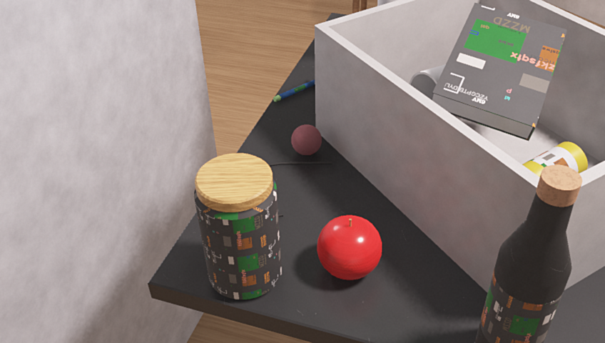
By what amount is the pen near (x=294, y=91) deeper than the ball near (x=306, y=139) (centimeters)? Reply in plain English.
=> That's about 14.6 cm.
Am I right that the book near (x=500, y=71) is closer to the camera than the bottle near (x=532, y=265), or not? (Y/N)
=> N.
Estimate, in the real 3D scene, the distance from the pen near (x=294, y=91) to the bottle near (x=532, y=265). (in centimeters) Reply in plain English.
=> They're about 56.2 cm apart.
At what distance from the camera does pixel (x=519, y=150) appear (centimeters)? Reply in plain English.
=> About 86.0 cm from the camera.
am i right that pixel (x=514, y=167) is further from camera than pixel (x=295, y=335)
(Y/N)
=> N.
